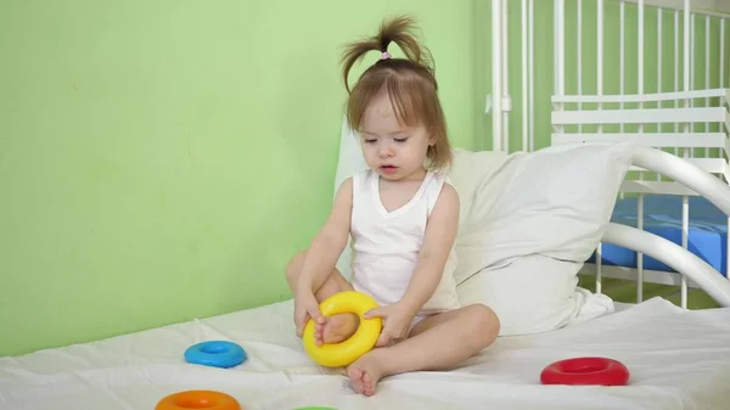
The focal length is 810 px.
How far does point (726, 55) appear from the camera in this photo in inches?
131

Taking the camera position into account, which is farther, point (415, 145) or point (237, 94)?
point (237, 94)

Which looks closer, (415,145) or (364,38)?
(415,145)

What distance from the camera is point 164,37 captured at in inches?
65.0

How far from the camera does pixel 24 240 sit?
149cm

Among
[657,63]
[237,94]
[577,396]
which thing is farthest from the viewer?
[657,63]

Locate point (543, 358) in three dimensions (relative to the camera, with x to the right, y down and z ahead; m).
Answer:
(0.30, 0.26, 1.37)

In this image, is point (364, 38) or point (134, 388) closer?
point (134, 388)

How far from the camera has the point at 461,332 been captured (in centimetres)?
132

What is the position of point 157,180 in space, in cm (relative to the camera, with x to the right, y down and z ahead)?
(-43, -5, 166)

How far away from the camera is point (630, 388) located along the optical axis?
1.12 m

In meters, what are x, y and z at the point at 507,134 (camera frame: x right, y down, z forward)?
(0.40, -0.20, 2.28)

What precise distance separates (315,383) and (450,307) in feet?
1.13

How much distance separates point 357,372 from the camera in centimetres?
120

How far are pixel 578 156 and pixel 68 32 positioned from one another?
1050mm

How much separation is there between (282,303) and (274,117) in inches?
16.9

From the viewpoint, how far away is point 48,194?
4.96 feet

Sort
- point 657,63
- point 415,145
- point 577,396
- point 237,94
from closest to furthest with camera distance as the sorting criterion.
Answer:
point 577,396 → point 415,145 → point 237,94 → point 657,63

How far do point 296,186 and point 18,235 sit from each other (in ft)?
2.17

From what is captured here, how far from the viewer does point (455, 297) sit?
150 cm

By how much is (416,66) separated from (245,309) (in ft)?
2.40

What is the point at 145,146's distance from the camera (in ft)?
5.37

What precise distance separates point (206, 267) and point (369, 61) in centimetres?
69
